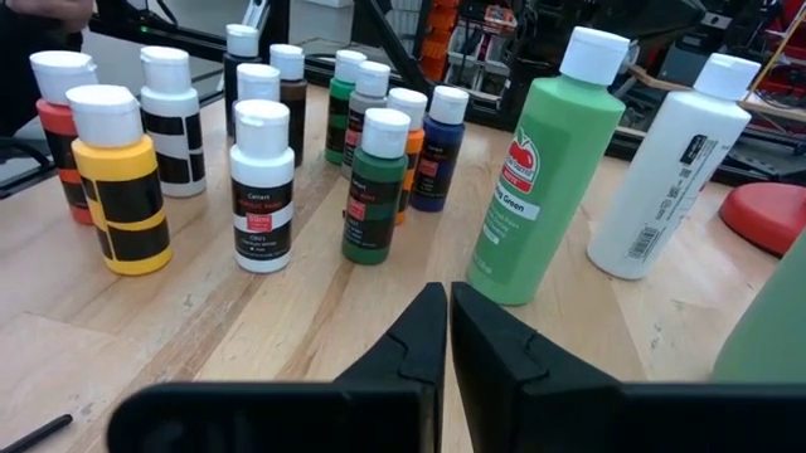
Which is at a greater distance from the camera, the taller white bottle near (674,170) or the green bottle near (540,178)? Answer in a sentence.
=> The taller white bottle is more distant.
How about the taller white bottle near (674,170), does it exceed 1 in across? (Y/N)
=> Y
What's the 3D distance the green bottle near (540,178) to the taller white bottle near (674,170)? Answer in a sentence.
=> That's roughly 4.7 in.
